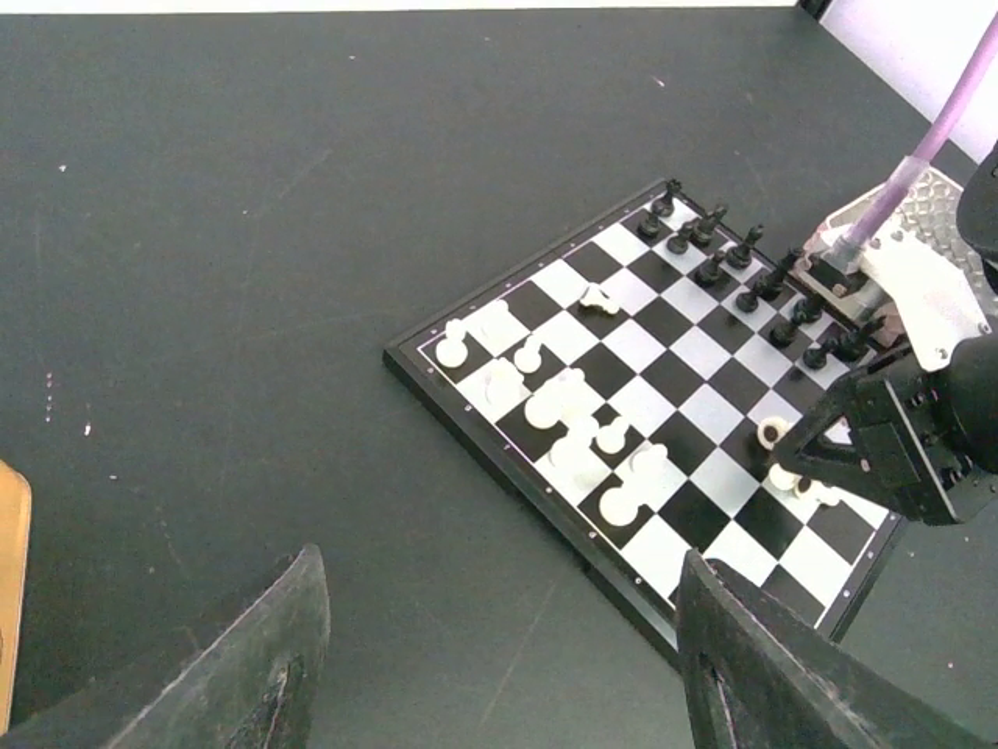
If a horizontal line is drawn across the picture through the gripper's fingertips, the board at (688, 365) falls above it.
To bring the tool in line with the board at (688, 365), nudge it right.
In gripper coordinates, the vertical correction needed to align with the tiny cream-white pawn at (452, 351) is 2.6 in down.
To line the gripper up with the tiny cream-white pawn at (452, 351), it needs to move 1.3 in to the left.
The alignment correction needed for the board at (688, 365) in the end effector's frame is 4.5 in to the right and 3.5 in down.
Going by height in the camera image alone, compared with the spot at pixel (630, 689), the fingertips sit higher.
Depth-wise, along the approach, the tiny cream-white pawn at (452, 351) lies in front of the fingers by 9.9 in.
